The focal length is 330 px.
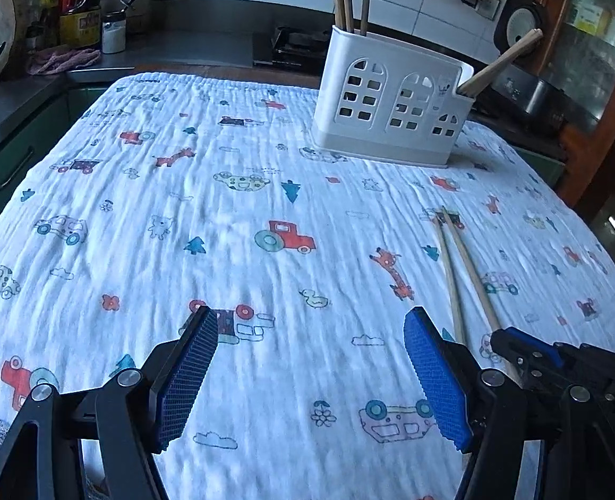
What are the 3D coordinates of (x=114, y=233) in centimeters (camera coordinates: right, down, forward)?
(-14.7, -1.0, 21.8)

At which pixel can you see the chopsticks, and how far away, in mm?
(469, 263), 271 mm

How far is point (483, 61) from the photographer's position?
1.11 m

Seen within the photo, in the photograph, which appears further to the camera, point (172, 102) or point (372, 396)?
point (172, 102)

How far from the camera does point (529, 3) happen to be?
75.3cm

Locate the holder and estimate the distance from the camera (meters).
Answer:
(391, 108), 0.336 meters

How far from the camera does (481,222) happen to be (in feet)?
1.08

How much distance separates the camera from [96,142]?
0.30m

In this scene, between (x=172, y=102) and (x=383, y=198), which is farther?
(x=172, y=102)

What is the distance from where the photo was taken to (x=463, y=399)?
7.1 centimetres

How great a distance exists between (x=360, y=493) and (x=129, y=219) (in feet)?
0.80

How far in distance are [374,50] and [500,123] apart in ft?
2.49

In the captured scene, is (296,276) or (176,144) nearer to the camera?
(296,276)

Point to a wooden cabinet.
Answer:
(611, 23)

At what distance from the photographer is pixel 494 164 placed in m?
0.48

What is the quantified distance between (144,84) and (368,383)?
51.9 centimetres

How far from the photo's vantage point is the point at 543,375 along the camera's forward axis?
0.14 m

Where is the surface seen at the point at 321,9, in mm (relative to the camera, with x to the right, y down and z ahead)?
(47, -840, 924)

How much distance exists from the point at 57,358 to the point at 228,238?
15.1cm

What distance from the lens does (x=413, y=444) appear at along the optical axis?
15.6 cm
